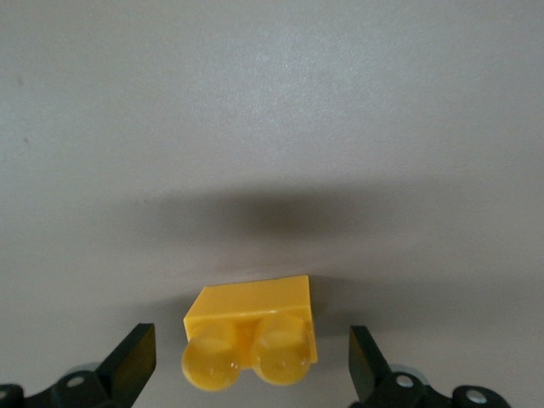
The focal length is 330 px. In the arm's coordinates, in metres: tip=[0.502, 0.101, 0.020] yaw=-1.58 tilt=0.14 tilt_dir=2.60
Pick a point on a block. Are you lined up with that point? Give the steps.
Block: pixel (252, 336)
Going straight down, the gripper lands at: (253, 332)
Offset right in the picture ≈ 0.000 m
Offset up in the picture ≈ 0.000 m
Picture right, in the arm's axes = (cos(yaw), sin(yaw)) = (cos(-1.58), sin(-1.58)) = (-0.009, -1.000)
Picture up, in the arm's axes = (-sin(yaw), cos(yaw)) = (1.000, -0.009)
Move = offset right * picture right + offset up * picture up = 0.000 * (-0.009, -1.000) + 0.000 * (1.000, -0.009) = (0.000, 0.000) m
New position = tip + move = (0.502, 0.101) + (0.000, 0.000) = (0.502, 0.101) m
Distance to move = sqrt(0.000^2 + 0.000^2) = 0.000 m
Lined up (within 0.02 m)? 0.000 < 0.02, so yes
